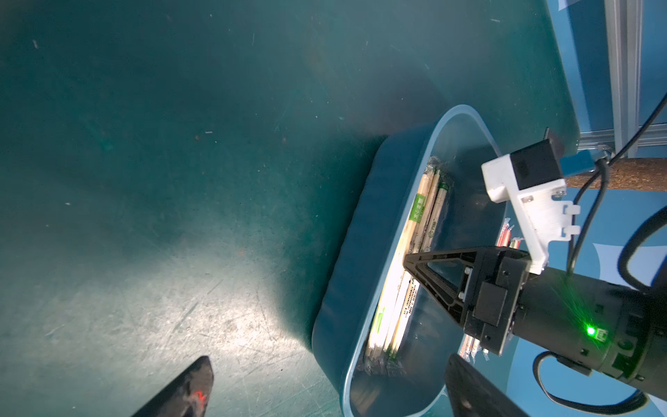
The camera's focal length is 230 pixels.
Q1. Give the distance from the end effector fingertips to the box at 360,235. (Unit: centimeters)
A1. 9.9

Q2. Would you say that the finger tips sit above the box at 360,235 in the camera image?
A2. no

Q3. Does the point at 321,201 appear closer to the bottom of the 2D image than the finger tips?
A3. no

